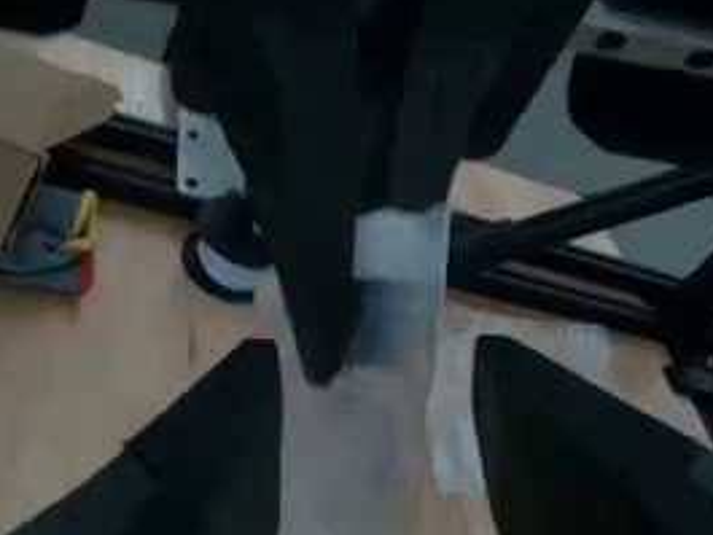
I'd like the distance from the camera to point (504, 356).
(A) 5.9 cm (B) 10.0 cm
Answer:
(B)
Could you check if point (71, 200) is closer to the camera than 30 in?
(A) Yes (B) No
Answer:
(A)
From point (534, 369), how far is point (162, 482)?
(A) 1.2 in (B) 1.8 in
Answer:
(B)
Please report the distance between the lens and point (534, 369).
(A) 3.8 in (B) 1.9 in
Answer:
(A)
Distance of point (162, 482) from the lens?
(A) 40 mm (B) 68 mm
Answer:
(B)
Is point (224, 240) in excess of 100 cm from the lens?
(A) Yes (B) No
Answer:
(B)
